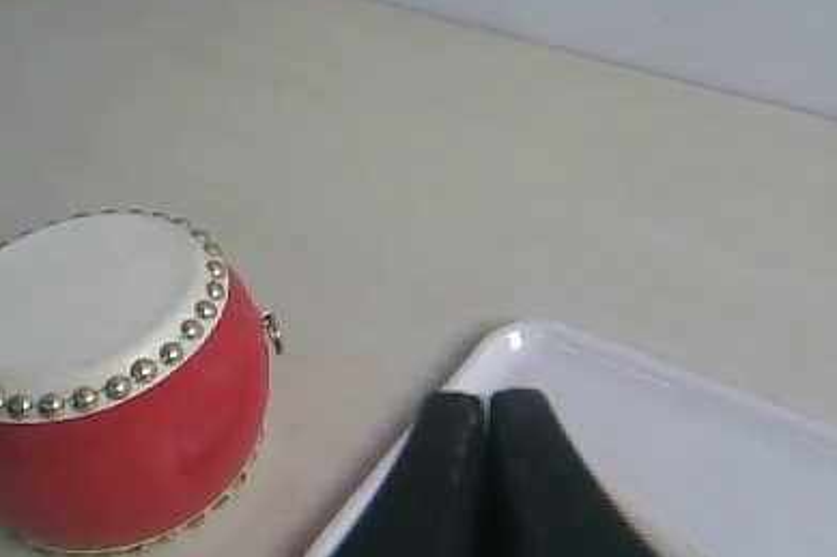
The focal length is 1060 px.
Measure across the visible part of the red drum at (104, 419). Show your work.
Actual span ≈ 14.3 cm
Endpoints: (97, 216), (110, 551)
Span in the image = √((110 - 97)² + (551 - 216)²) = 335 px
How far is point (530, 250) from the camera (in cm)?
60.5
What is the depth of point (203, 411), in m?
0.43
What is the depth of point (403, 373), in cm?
53.3
